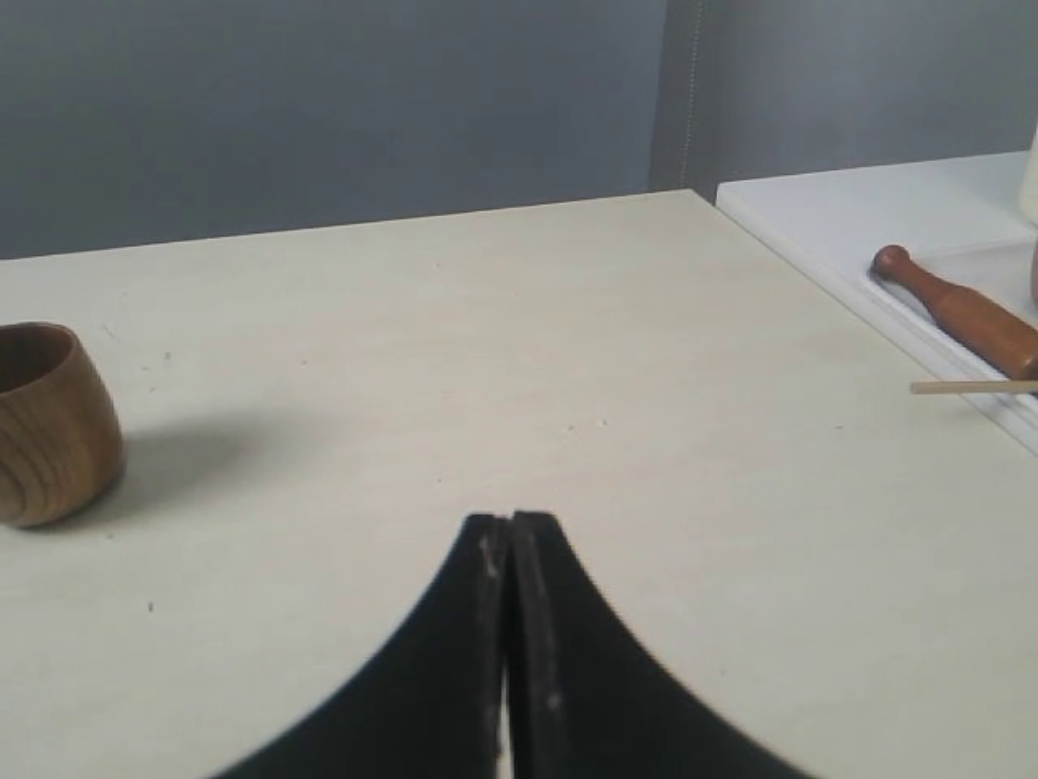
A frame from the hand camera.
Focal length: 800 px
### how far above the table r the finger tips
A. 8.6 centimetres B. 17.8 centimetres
B

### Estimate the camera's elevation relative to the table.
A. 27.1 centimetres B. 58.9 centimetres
A

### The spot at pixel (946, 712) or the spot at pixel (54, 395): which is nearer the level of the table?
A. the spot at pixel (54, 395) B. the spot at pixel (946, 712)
B

